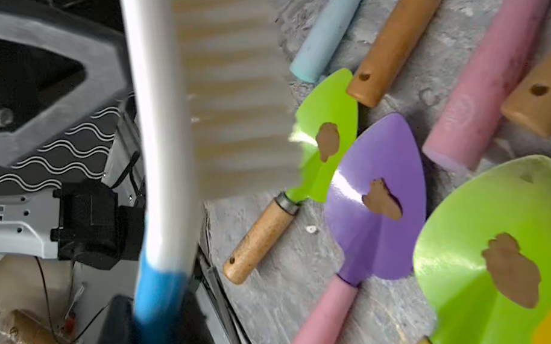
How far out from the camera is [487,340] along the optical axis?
0.269 m

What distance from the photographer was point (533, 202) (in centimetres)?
24.5

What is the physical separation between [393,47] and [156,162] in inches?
9.95

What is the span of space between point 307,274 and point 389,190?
0.100m

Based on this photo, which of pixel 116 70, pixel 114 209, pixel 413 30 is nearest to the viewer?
pixel 116 70

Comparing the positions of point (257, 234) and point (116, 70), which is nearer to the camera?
point (116, 70)

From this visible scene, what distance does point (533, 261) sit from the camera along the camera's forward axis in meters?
0.251

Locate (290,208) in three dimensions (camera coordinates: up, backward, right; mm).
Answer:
(-27, -372, 8)

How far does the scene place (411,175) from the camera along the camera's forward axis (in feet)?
0.966

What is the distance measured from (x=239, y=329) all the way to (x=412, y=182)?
0.221 meters

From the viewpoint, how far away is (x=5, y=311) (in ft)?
2.288

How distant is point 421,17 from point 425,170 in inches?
3.61

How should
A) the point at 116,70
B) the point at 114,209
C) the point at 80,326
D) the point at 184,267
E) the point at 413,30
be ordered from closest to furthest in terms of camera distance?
the point at 184,267, the point at 116,70, the point at 413,30, the point at 114,209, the point at 80,326

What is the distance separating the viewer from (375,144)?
311 millimetres

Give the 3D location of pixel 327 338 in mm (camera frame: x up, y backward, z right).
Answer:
(-102, -323, 28)

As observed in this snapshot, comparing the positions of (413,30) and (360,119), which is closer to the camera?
(413,30)

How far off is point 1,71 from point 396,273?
264mm

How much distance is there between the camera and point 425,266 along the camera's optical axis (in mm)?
289

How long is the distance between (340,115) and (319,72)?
38mm

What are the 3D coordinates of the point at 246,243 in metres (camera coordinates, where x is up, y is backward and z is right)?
(-0.057, -0.382, -0.029)

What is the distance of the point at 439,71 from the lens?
29.7 centimetres

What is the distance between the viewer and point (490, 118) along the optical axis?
24.5cm

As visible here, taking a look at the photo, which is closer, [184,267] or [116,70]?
[184,267]
